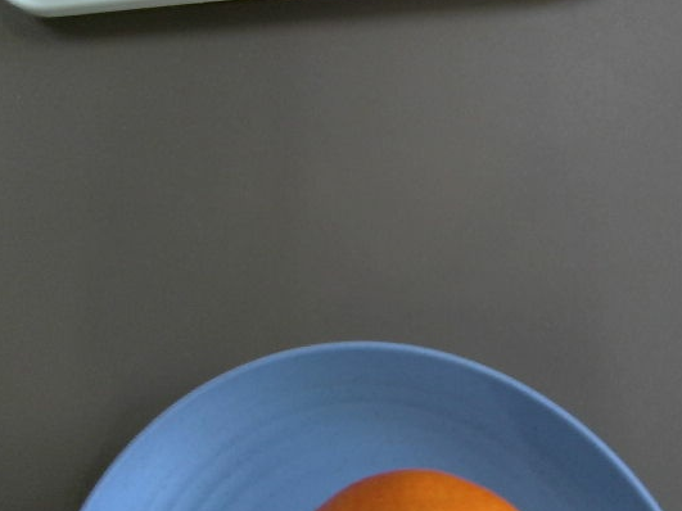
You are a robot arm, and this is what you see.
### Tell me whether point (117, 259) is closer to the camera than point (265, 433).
no

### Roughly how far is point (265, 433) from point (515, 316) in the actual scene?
The straight-line distance between point (265, 433) and point (515, 316) is 0.11 m.

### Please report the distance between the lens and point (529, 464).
The range from the camera to point (529, 464) is 0.21 m.

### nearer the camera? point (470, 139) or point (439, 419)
Comparing point (470, 139) with point (439, 419), the nearer to the camera is point (439, 419).

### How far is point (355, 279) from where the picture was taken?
Point (355, 279) sits 0.25 m from the camera.

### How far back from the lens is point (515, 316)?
The distance between the lens and point (515, 316) is 0.23 m.

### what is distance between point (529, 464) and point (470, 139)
A string stretched from point (529, 464) to point (470, 139) would measure 0.13 m.

